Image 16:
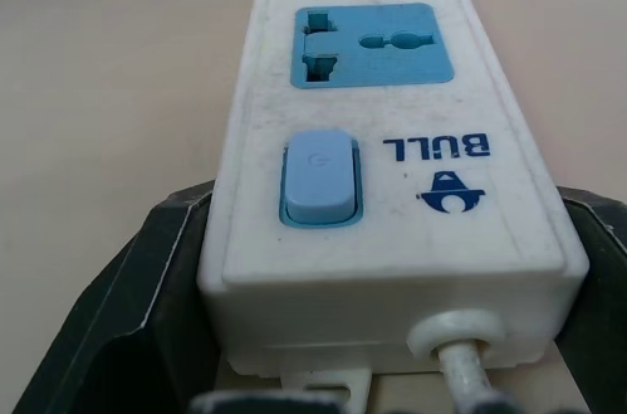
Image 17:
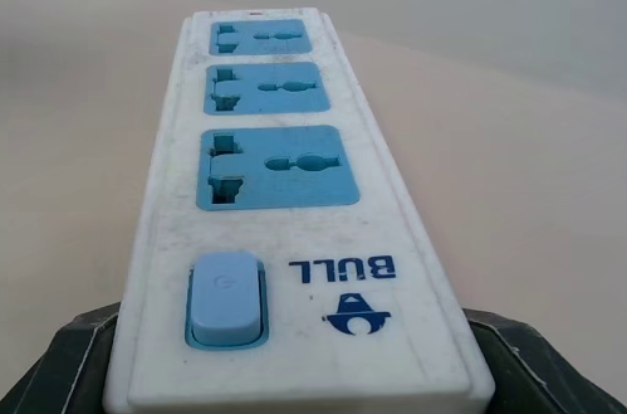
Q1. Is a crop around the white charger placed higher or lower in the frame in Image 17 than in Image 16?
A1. lower

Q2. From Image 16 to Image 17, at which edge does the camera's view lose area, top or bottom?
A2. bottom

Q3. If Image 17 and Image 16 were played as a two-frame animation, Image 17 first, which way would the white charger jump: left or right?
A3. right

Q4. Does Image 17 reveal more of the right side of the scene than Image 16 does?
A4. yes

